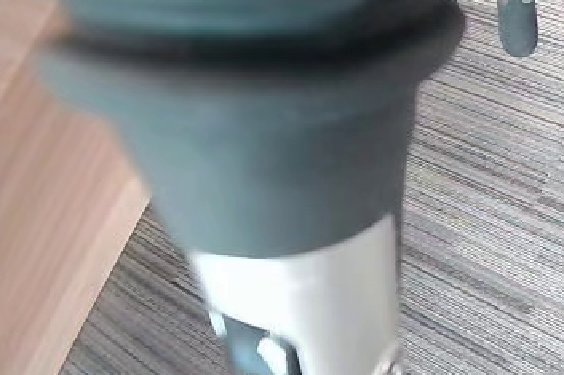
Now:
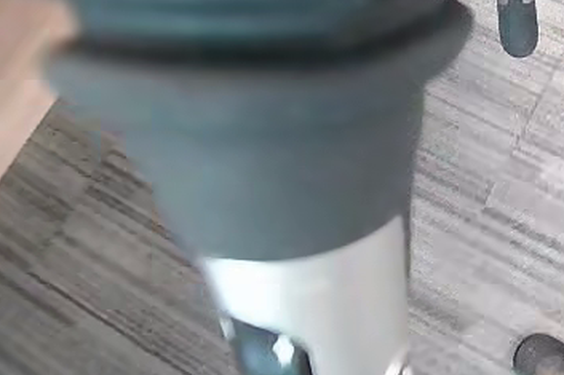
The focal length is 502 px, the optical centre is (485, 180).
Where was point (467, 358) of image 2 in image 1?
[534, 338]
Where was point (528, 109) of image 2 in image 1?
out of view
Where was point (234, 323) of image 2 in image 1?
on the gripper
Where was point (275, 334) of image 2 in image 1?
on the gripper
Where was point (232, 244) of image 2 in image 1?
on the gripper
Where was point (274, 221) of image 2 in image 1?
on the gripper
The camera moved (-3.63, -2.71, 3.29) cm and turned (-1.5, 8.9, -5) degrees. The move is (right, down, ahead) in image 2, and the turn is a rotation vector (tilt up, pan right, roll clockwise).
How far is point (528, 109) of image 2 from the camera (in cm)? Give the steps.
In image 1: out of view, so can't triangulate
Depth by eye ≈ 67.3 cm
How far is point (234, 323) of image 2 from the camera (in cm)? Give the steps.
In image 1: it moves with the camera, so can't triangulate
Depth by eye ≈ 6.9 cm
